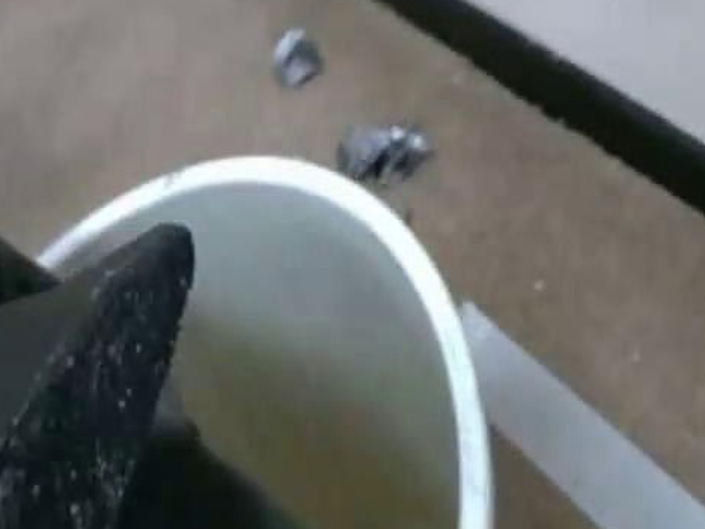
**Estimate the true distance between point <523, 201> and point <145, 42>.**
0.540 metres

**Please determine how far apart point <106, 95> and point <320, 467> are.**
0.586 metres

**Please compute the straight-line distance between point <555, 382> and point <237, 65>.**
0.458 metres

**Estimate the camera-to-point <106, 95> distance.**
0.923 metres

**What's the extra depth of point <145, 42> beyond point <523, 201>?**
0.309 metres

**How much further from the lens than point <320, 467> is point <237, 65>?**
0.353 metres

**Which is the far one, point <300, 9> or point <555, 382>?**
Point <300, 9>

